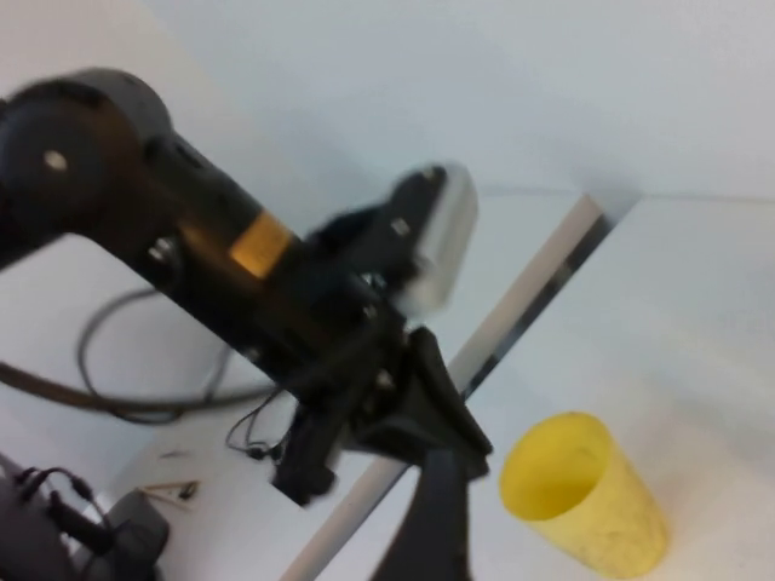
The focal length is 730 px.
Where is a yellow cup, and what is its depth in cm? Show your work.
Pixel: (569, 481)
Opposite edges: (520, 441), (665, 548)
Size in the image = sqrt((665 - 520)**2 + (548 - 441)**2) = 180 px
Real size ~ 10.9 cm
Distance = focal length * real size / size in the image = 730 * 10.9 / 180 = 44.2 cm
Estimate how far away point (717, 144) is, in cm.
61.3
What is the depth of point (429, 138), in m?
1.006
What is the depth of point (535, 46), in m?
0.678
